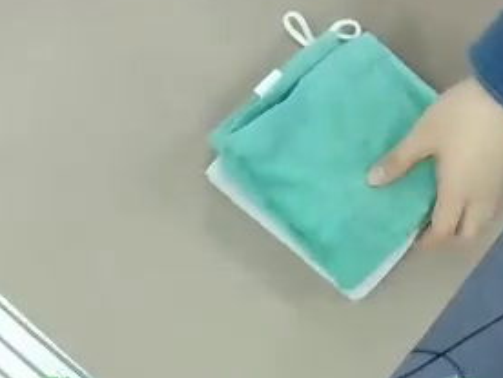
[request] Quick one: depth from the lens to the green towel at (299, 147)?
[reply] 55.1 centimeters.
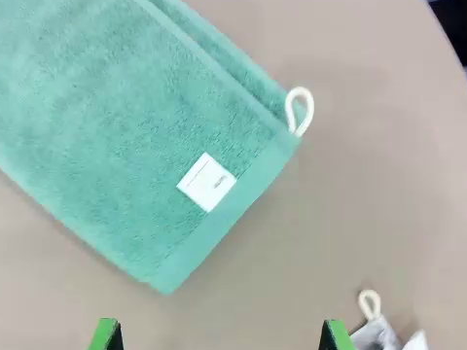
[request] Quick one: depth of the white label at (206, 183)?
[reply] 25.6 centimeters.
